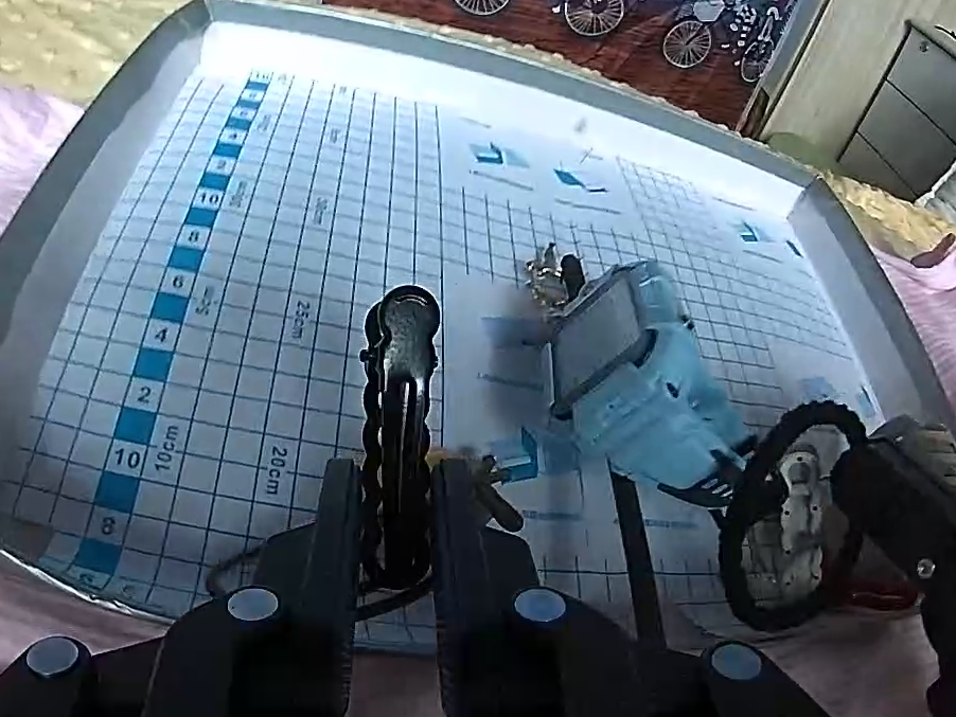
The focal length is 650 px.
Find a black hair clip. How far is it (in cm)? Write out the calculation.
Pixel: (395, 404)
Edge pixels: (362, 446), (428, 449)
Size in the image = sqrt((428 - 362)^2 + (449 - 446)^2) = 66 px
True size: about 1.2 cm
Depth = focal length * true size / size in the image = 650 * 1.2 / 66 = 11.8 cm
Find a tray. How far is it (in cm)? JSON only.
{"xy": [20, 275], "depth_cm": 15.3}
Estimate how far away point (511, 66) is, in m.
0.290
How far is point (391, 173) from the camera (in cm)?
24.9
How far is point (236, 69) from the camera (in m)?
0.274
